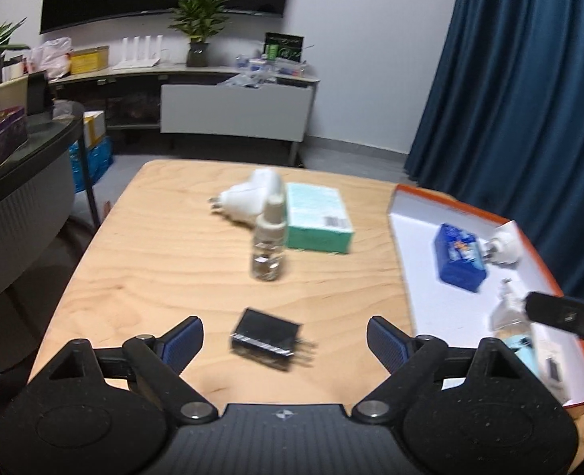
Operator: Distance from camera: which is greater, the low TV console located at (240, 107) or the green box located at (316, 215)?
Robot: My answer is the low TV console.
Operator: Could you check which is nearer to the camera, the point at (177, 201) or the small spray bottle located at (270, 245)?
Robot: the small spray bottle located at (270, 245)
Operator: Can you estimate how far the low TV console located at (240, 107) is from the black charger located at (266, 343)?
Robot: Roughly 108.9 centimetres.
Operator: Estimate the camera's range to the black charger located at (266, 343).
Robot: The black charger located at (266, 343) sits about 20.5 centimetres away.
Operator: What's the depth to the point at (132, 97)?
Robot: It's about 114.1 centimetres away.
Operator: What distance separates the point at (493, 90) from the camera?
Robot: The point at (493, 90) sits about 103.0 centimetres away.
